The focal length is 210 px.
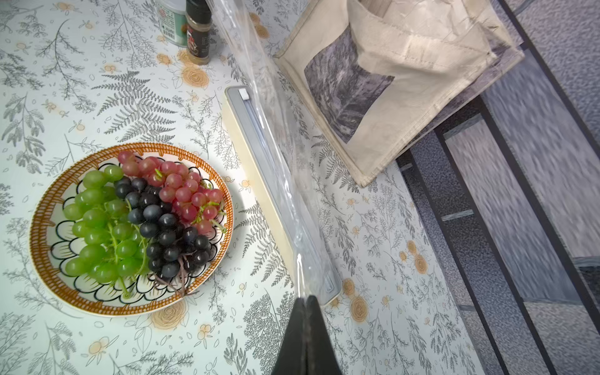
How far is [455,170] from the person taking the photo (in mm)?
491

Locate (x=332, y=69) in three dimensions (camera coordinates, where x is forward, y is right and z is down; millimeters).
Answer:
(366, 52, -195)

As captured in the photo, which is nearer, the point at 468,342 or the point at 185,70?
the point at 185,70

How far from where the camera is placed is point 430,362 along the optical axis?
1.379 feet

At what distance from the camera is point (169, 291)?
10.12 inches

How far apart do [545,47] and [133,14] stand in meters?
0.72

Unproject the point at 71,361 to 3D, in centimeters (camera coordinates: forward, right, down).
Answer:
(22.5, -24.9, 17.2)

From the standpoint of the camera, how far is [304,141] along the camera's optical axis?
1.519 ft

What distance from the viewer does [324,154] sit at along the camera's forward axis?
18.74 inches

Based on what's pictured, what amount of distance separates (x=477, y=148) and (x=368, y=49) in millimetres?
366

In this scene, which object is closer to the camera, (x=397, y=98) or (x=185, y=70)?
(x=397, y=98)

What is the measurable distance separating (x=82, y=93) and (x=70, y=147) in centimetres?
8.4

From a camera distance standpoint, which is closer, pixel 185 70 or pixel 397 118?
pixel 397 118

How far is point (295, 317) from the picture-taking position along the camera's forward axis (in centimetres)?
8.0

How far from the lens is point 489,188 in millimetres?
445

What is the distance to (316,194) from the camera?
0.43 meters

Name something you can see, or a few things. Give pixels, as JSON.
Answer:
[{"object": "plate", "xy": [40, 234]}]

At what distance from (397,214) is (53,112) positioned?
63.5 cm
